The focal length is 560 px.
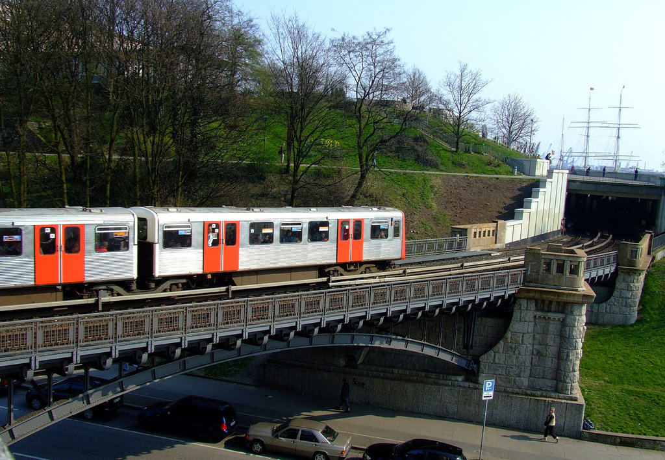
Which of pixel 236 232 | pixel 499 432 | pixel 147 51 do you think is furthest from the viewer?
pixel 147 51

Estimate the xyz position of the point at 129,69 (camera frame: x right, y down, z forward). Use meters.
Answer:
(-10.07, -7.97, 27.75)

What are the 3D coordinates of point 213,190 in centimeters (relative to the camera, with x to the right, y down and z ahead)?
(-670, -225, 3147)

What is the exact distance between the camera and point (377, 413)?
24.2 meters

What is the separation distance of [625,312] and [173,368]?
27.2 meters

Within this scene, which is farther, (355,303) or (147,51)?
(147,51)

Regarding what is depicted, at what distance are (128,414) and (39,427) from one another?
10.7 metres

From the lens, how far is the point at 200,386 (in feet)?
86.1

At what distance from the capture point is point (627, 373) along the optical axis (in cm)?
2656

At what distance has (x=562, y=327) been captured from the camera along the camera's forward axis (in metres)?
23.3

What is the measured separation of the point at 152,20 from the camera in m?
27.5

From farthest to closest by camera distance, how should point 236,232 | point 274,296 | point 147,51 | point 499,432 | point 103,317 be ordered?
point 147,51 > point 499,432 > point 236,232 > point 274,296 > point 103,317

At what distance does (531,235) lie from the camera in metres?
43.8

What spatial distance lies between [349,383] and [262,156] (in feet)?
67.0

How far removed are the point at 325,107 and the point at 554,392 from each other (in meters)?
23.1

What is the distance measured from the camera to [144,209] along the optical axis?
17.8 meters

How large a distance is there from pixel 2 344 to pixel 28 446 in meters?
10.1

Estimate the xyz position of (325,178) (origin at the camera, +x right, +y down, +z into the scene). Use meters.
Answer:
(-0.55, -3.82, 41.38)

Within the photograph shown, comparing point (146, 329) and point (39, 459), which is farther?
point (39, 459)

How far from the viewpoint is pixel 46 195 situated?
3180 centimetres

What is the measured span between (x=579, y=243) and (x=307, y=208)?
27915mm

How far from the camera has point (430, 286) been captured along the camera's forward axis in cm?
2020
